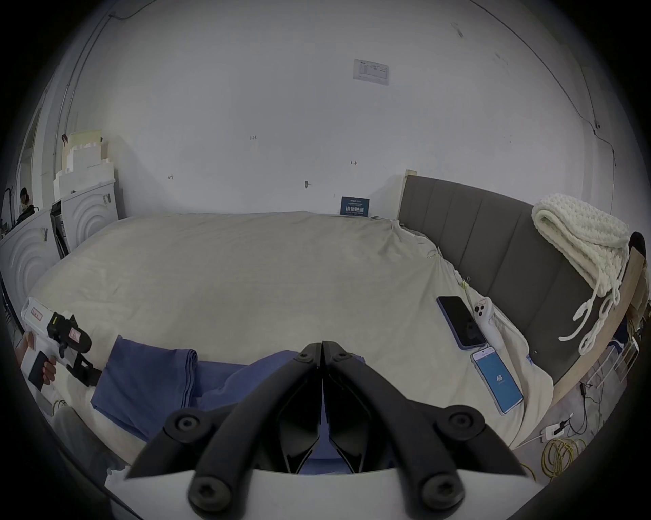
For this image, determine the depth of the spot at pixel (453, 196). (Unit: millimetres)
Close to 590 mm.

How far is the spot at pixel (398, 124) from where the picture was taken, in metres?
The camera is 0.938 m from the spot at pixel (398, 124).

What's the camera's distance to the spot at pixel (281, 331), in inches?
Somewhere near 13.4 in.

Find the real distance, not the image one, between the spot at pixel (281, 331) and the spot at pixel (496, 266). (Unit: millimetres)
Roughly 556 mm in a straight line.

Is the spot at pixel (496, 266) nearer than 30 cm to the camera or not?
no

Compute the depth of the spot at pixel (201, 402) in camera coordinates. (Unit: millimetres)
172 mm from the camera.

